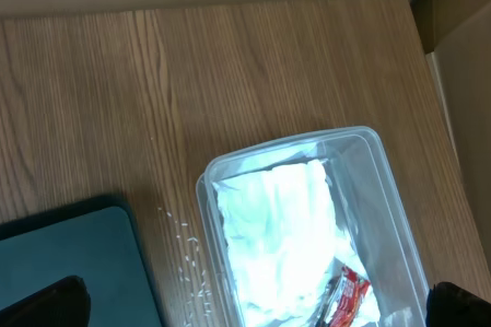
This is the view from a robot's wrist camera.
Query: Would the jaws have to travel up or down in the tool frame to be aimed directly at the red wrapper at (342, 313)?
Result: The gripper should go down.
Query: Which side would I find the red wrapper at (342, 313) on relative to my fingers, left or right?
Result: Easy: right.
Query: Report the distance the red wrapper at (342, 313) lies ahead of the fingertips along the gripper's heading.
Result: 201 mm along the approach axis.
